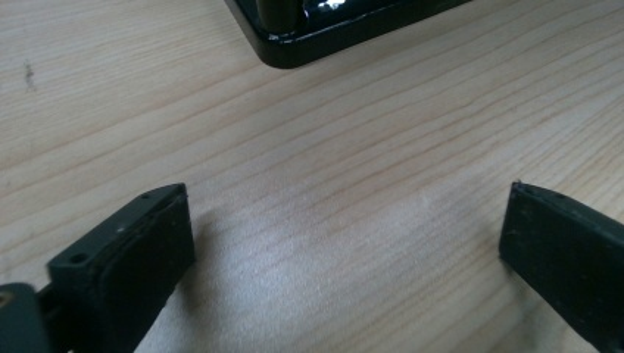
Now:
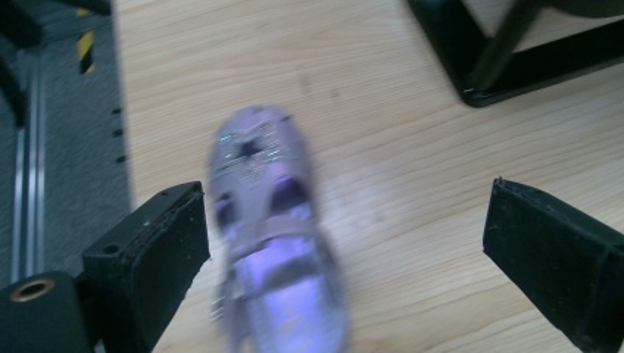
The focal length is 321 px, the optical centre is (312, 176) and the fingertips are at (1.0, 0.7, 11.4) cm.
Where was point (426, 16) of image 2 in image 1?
out of view
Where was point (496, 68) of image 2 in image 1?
out of view
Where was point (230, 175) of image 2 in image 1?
out of view
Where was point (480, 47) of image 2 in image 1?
out of view
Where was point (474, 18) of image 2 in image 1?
out of view
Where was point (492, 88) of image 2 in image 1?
[300, 25]
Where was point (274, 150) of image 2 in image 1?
out of view
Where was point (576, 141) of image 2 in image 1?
[466, 104]
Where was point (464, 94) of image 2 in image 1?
[271, 42]
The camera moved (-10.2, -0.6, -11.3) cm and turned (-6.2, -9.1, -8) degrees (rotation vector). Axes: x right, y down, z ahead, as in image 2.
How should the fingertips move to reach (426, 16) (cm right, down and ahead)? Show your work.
In image 1: out of view, so can't triangulate
Depth ≈ 25.3 cm
Right of the camera ≈ 9.1 cm
Down from the camera ≈ -12.8 cm
Offset = (right, down, depth) - fingertips = (9.1, -12.8, 25.3) - (1.0, 0.7, 11.4) = (8.1, -13.5, 13.9) cm
Between the fingers? no
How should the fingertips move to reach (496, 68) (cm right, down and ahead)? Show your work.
In image 1: out of view, so can't triangulate
Depth ≈ 20.4 cm
Right of the camera ≈ 11.9 cm
Down from the camera ≈ -7.0 cm
Offset = (right, down, depth) - fingertips = (11.9, -7.0, 20.4) - (1.0, 0.7, 11.4) = (10.9, -7.7, 9.0) cm
Between the fingers? no
